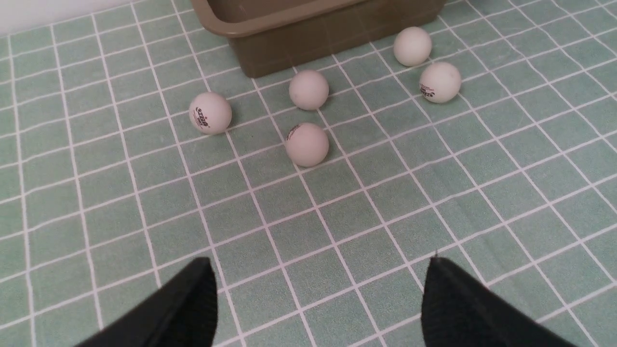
Suppose someone pokes the table tennis ball at (210, 109) so it slides right in the picture; does it go toward the centre or away from the centre of the frame?
(a) away from the centre
(b) toward the centre
(b) toward the centre
After a horizontal flip of the image, would the table tennis ball at (210, 109) sit on the left side of the white ball at (309, 89)?
(a) yes
(b) no
(b) no
